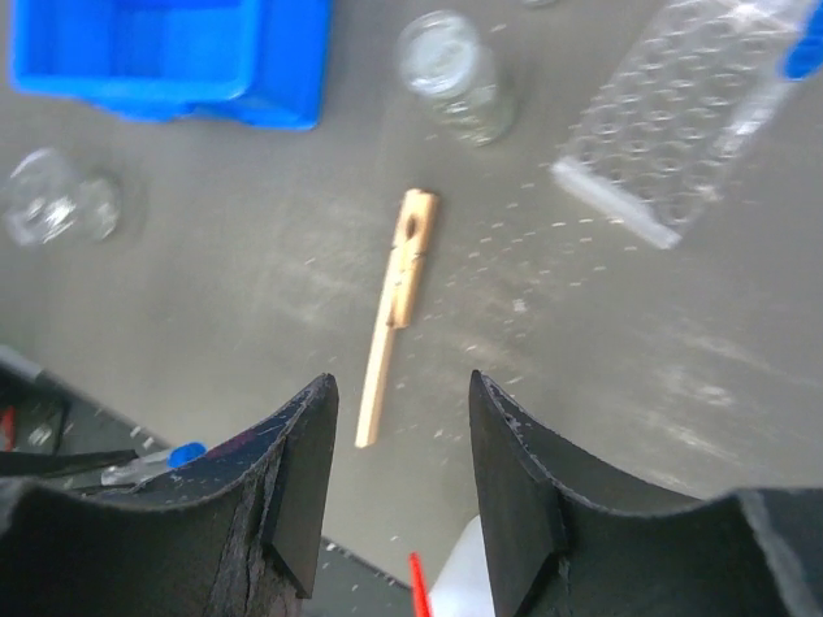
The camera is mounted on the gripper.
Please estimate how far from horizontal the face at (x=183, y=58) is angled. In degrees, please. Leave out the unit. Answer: 1
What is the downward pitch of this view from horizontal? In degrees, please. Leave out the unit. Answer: 70
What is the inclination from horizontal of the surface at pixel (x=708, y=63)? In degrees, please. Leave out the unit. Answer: 1
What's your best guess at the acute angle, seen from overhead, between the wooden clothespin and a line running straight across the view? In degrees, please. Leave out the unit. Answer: 76
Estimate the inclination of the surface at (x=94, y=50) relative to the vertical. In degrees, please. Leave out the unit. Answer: 2
